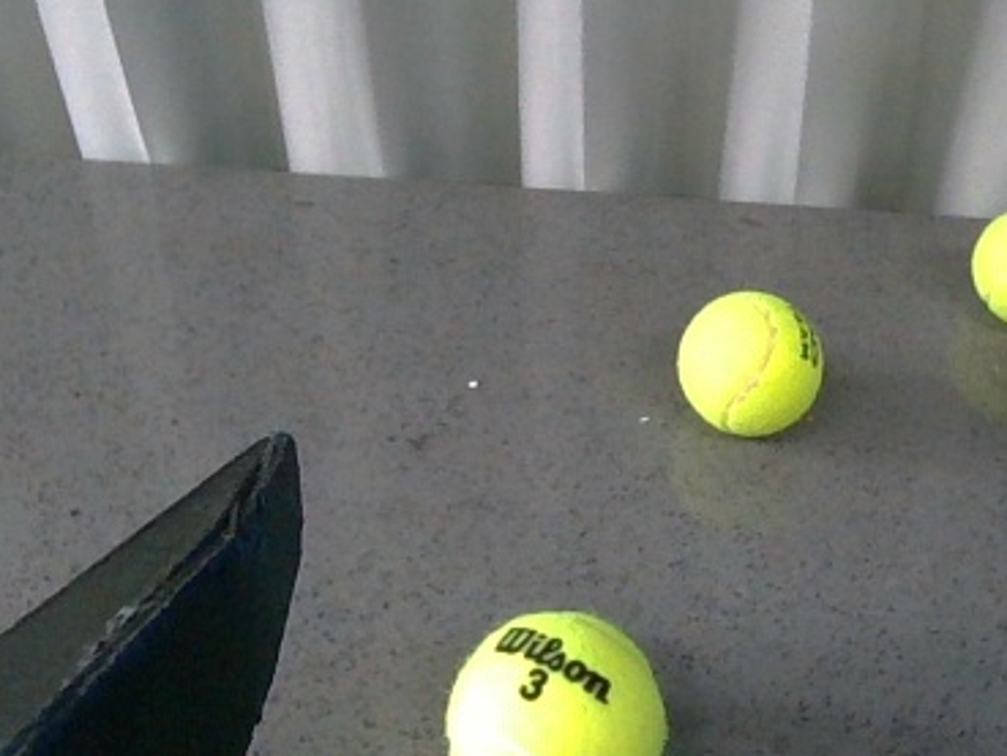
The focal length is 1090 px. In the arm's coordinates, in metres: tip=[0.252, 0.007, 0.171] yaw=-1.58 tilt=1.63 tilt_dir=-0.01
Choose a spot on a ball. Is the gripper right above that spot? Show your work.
Ball: pixel (558, 727)
Where the gripper would land: below the picture
Error right in the picture ≈ -0.026 m
Error up in the picture ≈ 0.139 m
Picture right, in the arm's axes = (cos(yaw), sin(yaw)) = (cos(-1.58), sin(-1.58)) = (-0.009, -1.000)
Picture up, in the arm's axes = (-sin(yaw), cos(yaw)) = (1.000, -0.009)
Move = error right · picture right + error up · picture up = -0.026 · (-0.009, -1.000) + 0.139 · (1.000, -0.009) = (0.139, 0.025) m
Target = tip + move = (0.252, 0.007) + (0.139, 0.025) = (0.391, 0.032) m
Length of the move = √(0.139² + 0.025²) = 0.141 m
Lined up (within 0.02 m)? 0.141 ≥ 0.02, so no
